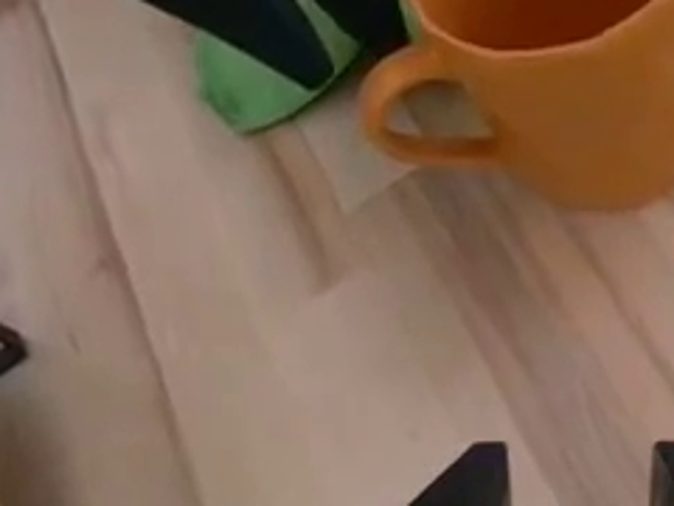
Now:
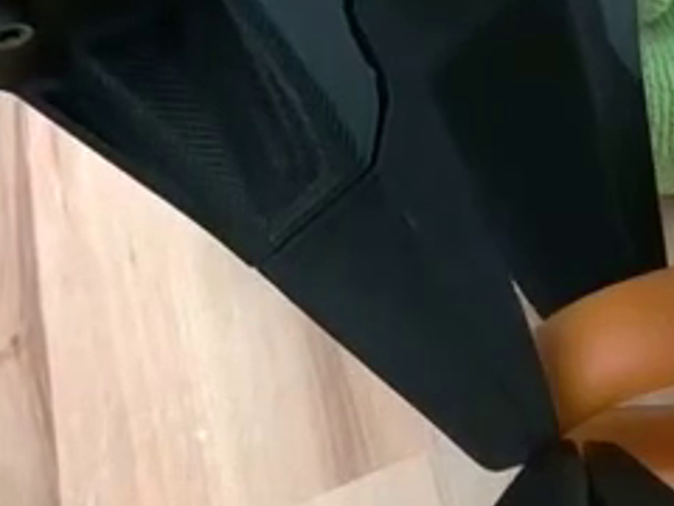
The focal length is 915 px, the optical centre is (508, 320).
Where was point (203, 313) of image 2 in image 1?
[223, 218]
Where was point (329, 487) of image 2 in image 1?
[317, 292]
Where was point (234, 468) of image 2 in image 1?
[258, 295]
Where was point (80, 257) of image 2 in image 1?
[135, 204]
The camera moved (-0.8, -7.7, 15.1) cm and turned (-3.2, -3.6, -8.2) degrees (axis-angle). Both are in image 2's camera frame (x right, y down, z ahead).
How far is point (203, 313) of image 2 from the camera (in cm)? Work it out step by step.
Same point in image 1: (223, 218)
Lens distortion: small
Corrected for the turn = (223, 218) rotated by (3.2, 3.6, 8.2) degrees = (303, 133)
Disparity in y = 133 − 313 = -180 px
Pixels from centre = 133 − 320 = -187 px
Depth = (focal length × move down − pixels from centre × move ahead) ÷ disparity = (915 × (-7.7) − (-187) × 15.1) ÷ (-180) = (-7045.5 − (-2823.7)) ÷ (-180) = -4221.8 ÷ (-180) = 23.5 cm
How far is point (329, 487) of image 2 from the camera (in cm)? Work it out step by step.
Same point in image 1: (317, 292)
Lens distortion: small
Corrected for the turn = (317, 292) rotated by (3.2, 3.6, 8.2) degrees = (385, 219)
Disparity in y = 219 − 487 = -268 px
Pixels from centre = 219 − 320 = -101 px
Depth = (focal length × move down − pixels from centre × move ahead) ÷ disparity = (915 × (-7.7) − (-101) × 15.1) ÷ (-268) = (-7045.5 − (-1525.1)) ÷ (-268) = -5520.4 ÷ (-268) = 20.6 cm
